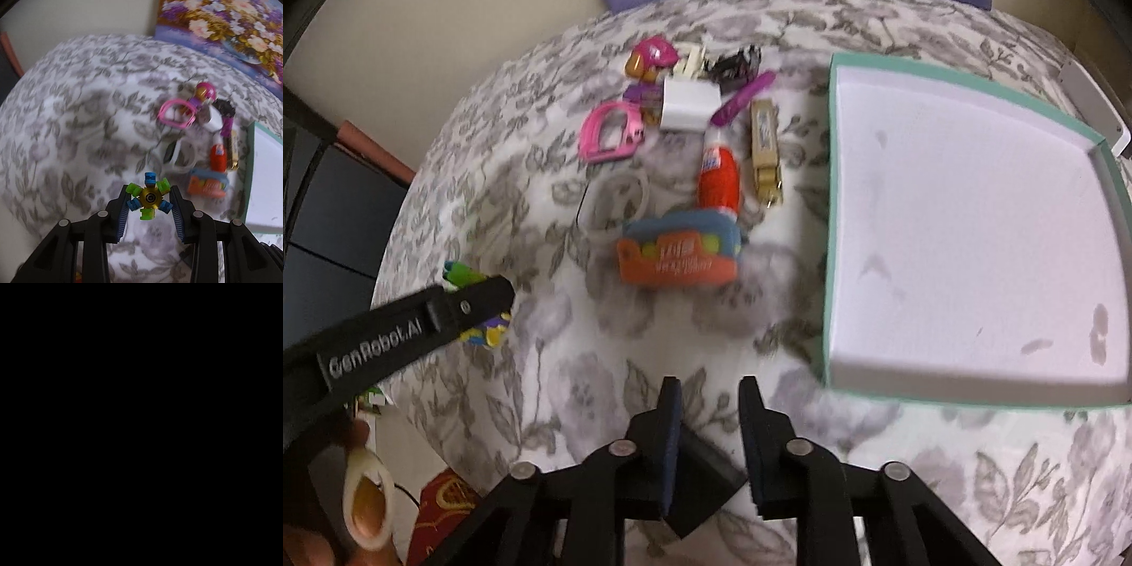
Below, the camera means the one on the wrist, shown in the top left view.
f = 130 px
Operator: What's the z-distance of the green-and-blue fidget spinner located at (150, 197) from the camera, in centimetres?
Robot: Looks like 9.7 cm.
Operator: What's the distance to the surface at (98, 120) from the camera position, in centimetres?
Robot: The camera is 24.2 cm from the surface at (98, 120).
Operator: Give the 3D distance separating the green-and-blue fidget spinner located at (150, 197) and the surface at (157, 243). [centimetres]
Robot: Best guess: 12.5 cm.
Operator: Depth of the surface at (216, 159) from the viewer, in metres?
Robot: 0.196 m from the camera.
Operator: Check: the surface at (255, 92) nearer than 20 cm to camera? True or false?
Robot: False
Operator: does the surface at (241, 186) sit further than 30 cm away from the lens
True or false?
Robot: False
